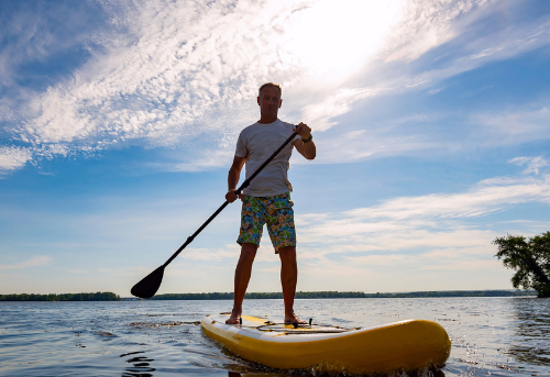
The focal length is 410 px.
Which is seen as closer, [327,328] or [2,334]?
[327,328]

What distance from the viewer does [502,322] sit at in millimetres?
9430

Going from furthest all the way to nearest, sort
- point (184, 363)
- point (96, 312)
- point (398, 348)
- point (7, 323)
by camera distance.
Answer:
point (96, 312) → point (7, 323) → point (184, 363) → point (398, 348)

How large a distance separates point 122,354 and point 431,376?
3581 mm

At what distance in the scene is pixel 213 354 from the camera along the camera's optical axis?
4.94 meters

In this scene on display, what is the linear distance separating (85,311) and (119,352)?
18.4m

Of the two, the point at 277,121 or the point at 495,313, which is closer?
the point at 277,121

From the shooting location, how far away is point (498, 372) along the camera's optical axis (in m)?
3.50

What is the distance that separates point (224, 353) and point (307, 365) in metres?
1.84

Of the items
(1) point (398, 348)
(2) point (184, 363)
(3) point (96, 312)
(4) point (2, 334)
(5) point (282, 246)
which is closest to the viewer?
(1) point (398, 348)

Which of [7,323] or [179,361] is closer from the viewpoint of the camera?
[179,361]

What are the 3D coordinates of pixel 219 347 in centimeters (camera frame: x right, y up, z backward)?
(-75, -219, -545)

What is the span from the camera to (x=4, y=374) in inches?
141

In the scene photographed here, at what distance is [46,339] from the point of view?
6495mm

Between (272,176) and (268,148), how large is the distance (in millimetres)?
444

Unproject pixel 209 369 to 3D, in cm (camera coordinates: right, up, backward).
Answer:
(-64, -180, -393)

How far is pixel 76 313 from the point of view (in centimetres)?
1741

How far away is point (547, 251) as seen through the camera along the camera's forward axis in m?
48.1

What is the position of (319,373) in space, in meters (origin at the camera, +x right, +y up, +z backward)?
(0.40, -1.64, -3.49)

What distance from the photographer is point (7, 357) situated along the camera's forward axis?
453 centimetres

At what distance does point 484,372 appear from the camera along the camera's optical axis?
354 centimetres

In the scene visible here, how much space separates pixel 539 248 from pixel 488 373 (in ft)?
179

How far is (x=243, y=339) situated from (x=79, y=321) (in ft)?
27.6
